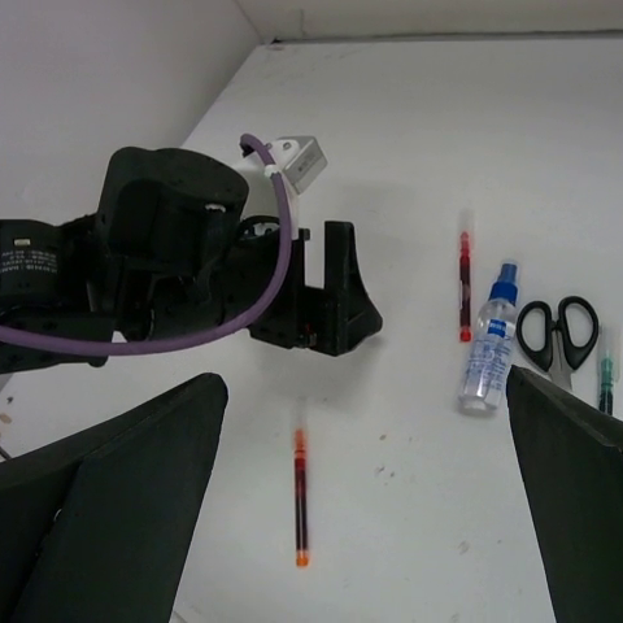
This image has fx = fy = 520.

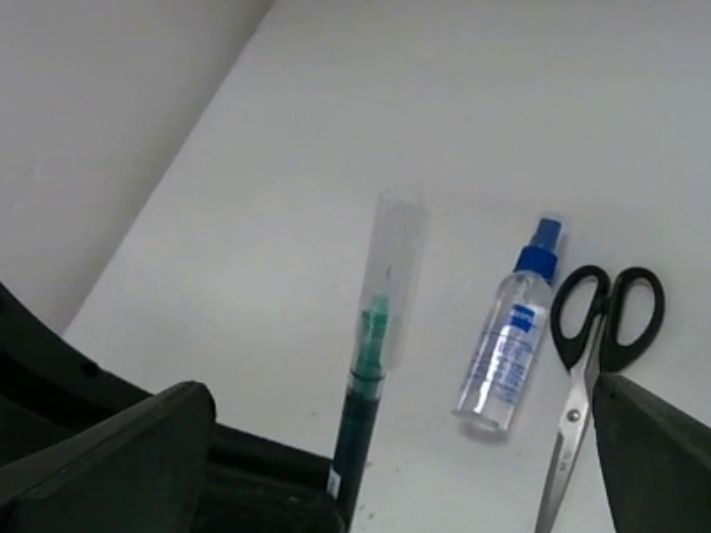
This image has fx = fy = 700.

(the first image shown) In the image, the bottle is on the right.
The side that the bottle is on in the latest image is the right.
